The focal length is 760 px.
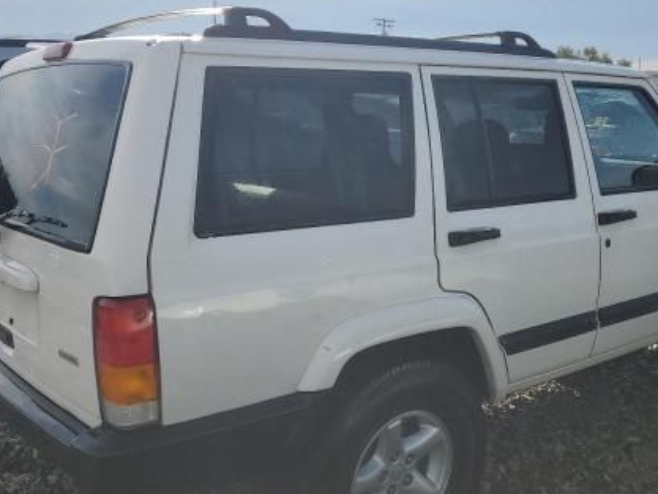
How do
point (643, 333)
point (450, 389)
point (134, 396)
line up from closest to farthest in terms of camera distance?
point (134, 396) < point (450, 389) < point (643, 333)

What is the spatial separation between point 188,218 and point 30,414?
860 millimetres

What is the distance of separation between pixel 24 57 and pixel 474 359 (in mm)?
2057

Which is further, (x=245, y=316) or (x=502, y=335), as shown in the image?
(x=502, y=335)

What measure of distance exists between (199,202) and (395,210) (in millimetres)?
709

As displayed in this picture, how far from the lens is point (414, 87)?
8.92 ft

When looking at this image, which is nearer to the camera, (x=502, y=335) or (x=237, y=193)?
(x=237, y=193)

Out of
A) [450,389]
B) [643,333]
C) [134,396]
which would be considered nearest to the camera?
[134,396]

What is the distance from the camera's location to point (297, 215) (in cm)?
241

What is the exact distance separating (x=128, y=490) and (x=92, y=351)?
41 centimetres

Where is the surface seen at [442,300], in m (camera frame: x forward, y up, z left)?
(2.66, -0.19, -0.40)

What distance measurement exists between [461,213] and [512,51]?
919mm

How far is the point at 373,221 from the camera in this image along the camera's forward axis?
8.37 feet

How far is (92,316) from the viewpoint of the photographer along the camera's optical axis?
7.08ft

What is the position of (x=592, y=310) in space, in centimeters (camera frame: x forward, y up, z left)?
(325, -28, -116)

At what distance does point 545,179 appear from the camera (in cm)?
312

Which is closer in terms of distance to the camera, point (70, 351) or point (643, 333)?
point (70, 351)

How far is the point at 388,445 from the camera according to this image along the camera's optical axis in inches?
105

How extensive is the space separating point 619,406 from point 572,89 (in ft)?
6.21

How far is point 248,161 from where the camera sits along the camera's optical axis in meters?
2.36

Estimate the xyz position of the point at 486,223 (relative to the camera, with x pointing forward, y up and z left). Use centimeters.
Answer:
(283, 9, -59)

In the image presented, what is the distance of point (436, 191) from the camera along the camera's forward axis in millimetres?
2704

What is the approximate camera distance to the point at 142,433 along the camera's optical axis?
218cm
